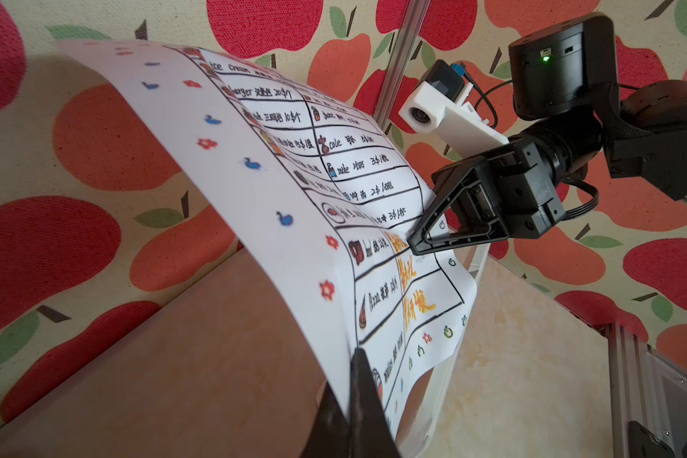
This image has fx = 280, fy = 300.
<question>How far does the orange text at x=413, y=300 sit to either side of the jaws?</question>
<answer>Right by 1.8 inches.</answer>
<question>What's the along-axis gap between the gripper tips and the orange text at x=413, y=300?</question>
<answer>3.3 inches.</answer>
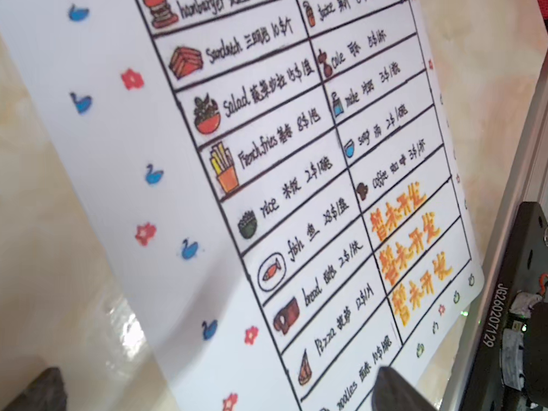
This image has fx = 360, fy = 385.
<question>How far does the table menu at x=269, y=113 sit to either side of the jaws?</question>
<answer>Right by 0.7 inches.</answer>
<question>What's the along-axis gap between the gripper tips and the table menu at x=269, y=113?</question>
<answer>3.0 inches.</answer>
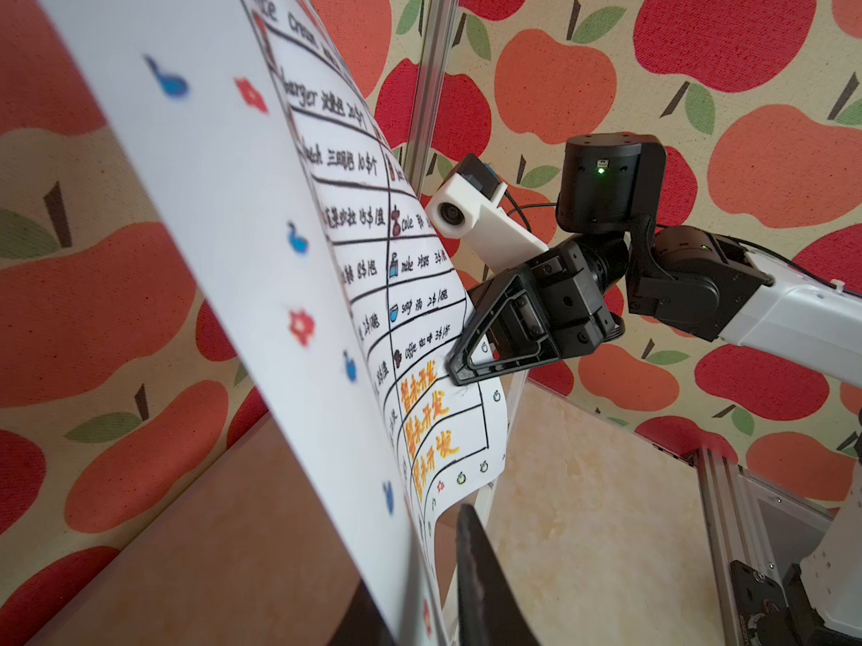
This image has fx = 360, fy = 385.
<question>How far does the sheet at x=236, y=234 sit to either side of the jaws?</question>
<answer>Left by 1.0 inches.</answer>
